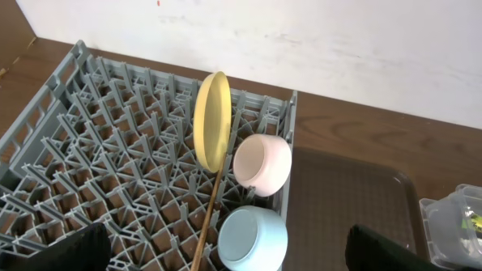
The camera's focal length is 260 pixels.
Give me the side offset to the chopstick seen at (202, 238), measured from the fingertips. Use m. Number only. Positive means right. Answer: -0.037
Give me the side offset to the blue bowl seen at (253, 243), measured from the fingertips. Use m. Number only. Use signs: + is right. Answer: 0.042
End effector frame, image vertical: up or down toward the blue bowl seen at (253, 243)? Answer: down
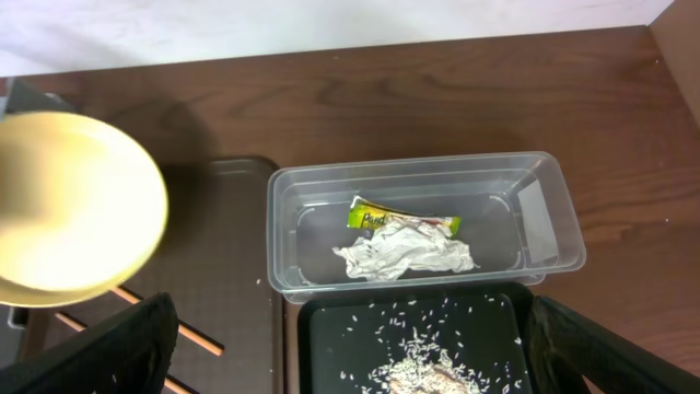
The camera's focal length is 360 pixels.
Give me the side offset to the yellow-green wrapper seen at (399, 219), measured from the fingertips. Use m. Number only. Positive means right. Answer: 0.064
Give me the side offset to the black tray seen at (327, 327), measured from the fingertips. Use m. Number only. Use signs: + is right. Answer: -0.025
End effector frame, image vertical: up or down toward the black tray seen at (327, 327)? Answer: down
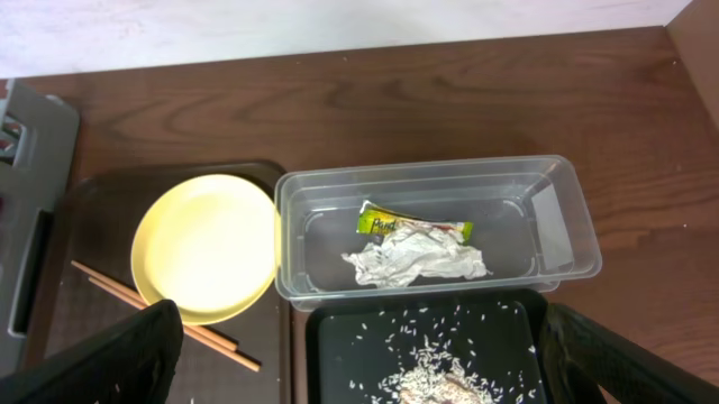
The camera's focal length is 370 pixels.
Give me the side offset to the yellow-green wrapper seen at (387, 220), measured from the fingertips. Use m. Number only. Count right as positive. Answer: 0.036
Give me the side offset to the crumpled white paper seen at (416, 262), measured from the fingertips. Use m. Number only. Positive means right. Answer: 0.068
